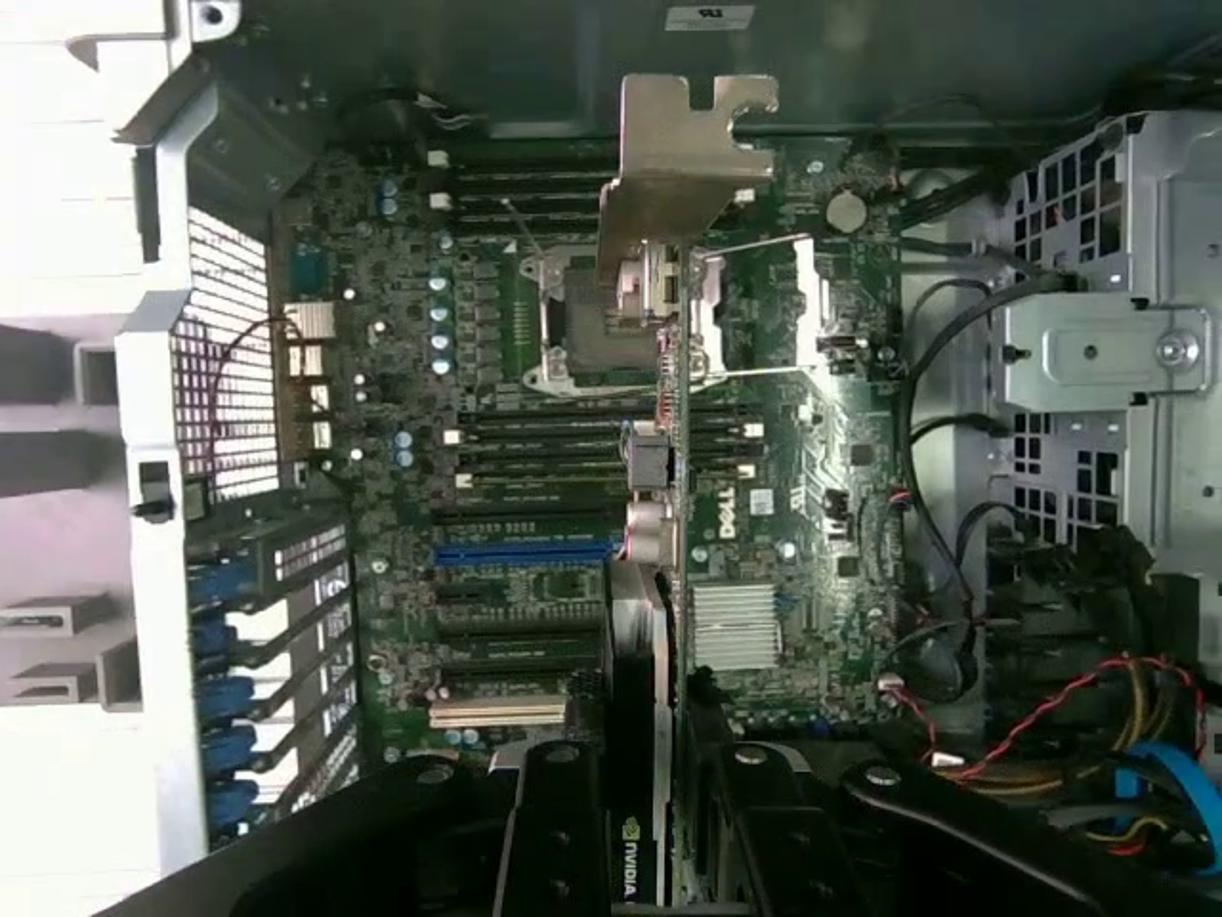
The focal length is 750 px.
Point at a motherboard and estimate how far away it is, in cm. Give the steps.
Location: (478, 411)
Endpoints: (312, 458), (891, 423)
Span in pixels = sqrt((891 - 312)**2 + (458 - 423)**2) = 580 px
True span ~ 29.4 cm
Distance = focal length * true span / span in pixels = 750 * 29.4 / 580 = 38.0 cm
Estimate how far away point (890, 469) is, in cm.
38.9
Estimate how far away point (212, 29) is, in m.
0.226
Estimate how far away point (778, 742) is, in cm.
39.1
